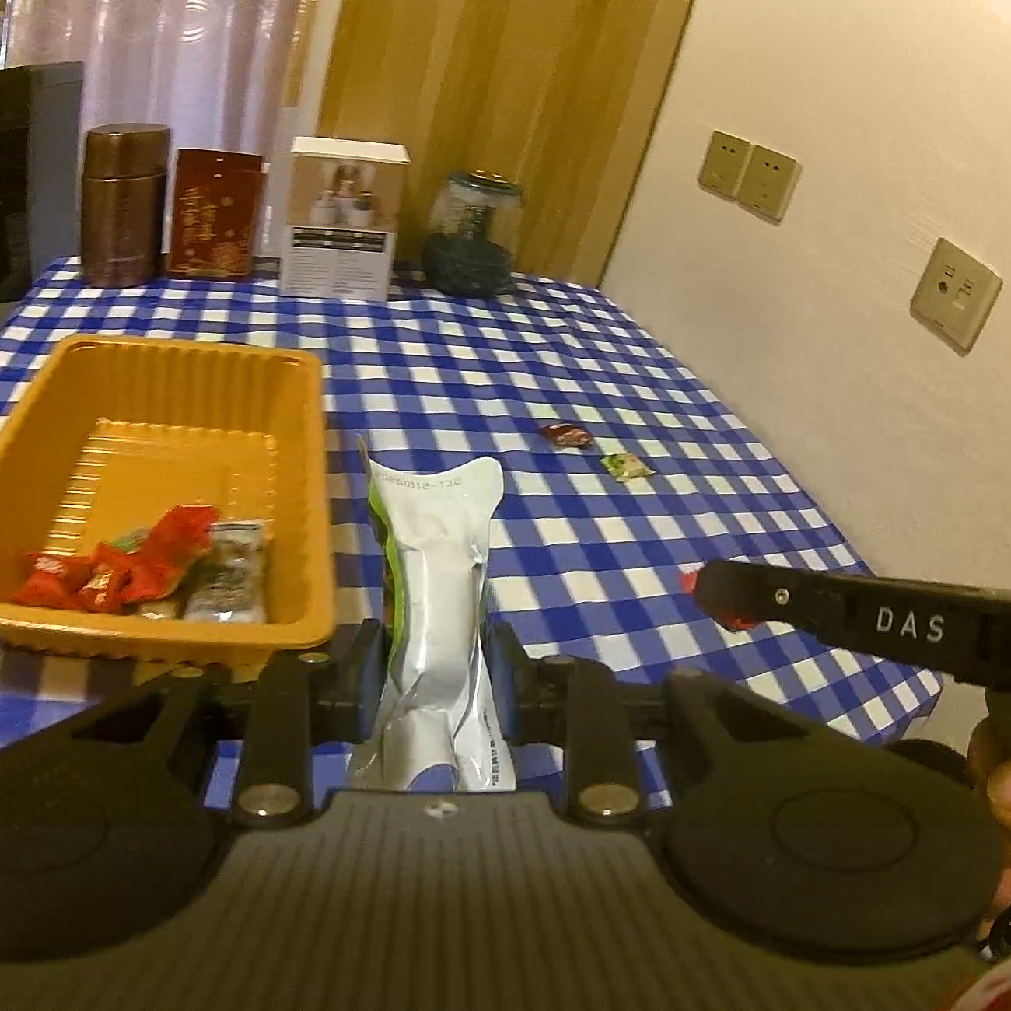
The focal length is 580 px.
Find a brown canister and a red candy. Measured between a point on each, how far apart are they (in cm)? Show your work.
Brown canister: at (123, 207), depth ≈ 54.6 cm
Red candy: at (566, 436), depth ≈ 52.4 cm
Offset in the image plane ≈ 56.1 cm
Depth offset = 54.6 − 52.4 = 2.2 cm
Total distance = √(offset in the image plane² + depth offset²) = √(56.1² + 2.2²) = 56.1 cm
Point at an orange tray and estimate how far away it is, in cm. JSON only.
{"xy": [145, 631], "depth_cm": 22.7}
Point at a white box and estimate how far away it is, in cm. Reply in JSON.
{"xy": [343, 218], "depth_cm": 61.6}
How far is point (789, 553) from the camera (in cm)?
47.9
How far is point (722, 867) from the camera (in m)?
0.045
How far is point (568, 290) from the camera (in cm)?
89.3
